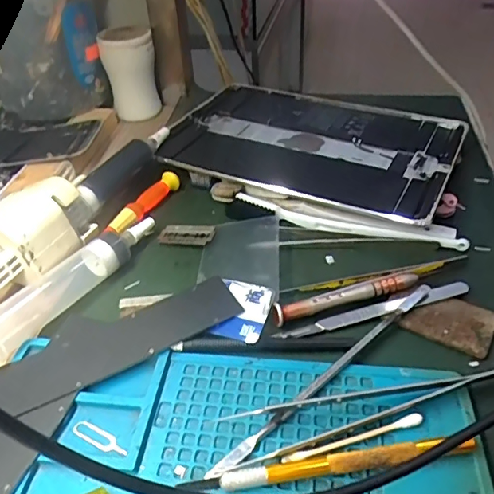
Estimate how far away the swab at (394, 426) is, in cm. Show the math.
Edge pixels: (284, 462), (423, 417)
True span parallel to the image plane ≈ 6.9 cm
Apparent span = √((423 - 284)² + (462 - 417)²) = 146 px
Focal length ≈ 480 px
Distance from the camera = focal length · true span / apparent span = 480 · 6.9 / 146 = 22.7 cm
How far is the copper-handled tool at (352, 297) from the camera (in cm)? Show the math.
Edge pixels: (275, 315), (418, 280)
True span parallel to the image plane ≈ 8.9 cm
Apparent span = √((418 - 275)² + (315 - 280)²) = 147 px
Distance from the camera = focal length · true span / apparent span = 480 · 8.9 / 147 = 29.1 cm
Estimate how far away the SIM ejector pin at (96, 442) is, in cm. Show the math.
Edge pixels: (74, 426), (127, 454)
True span parallel to the image plane ≈ 3.0 cm
Apparent span = √((127 - 74)² + (454 - 426)²) = 60 px
Distance from the camera = focal length · true span / apparent span = 480 · 3.0 / 60 = 24.0 cm
